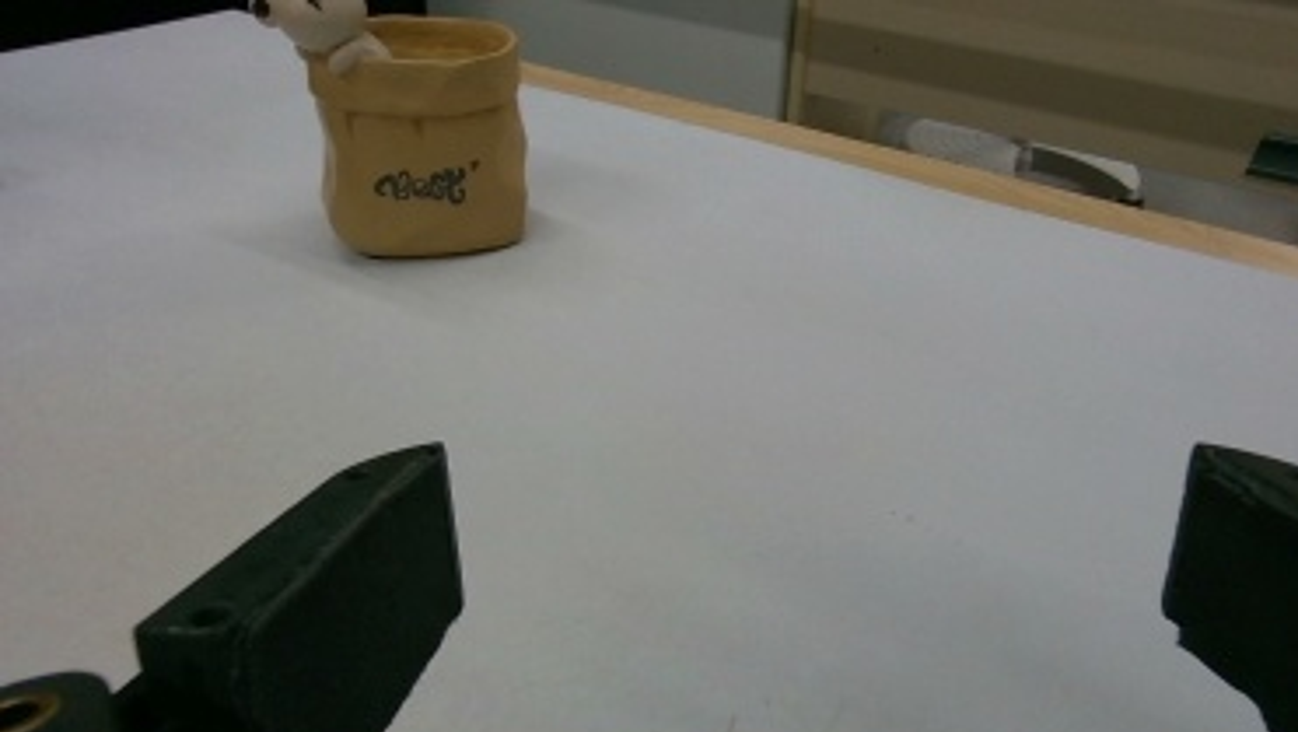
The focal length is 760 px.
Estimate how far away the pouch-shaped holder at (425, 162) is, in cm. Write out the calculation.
Actual span ≈ 7.0 cm
Edges: (326, 142), (522, 127)
Span in pixels = √((522 − 326)² + (142 − 127)²) = 197 px
Distance from the camera = focal length × actual span ÷ span in pixels = 760 × 7.0 ÷ 197 = 27.0 cm
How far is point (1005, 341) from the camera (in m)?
0.289
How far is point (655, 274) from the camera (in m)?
0.312
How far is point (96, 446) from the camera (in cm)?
21.7
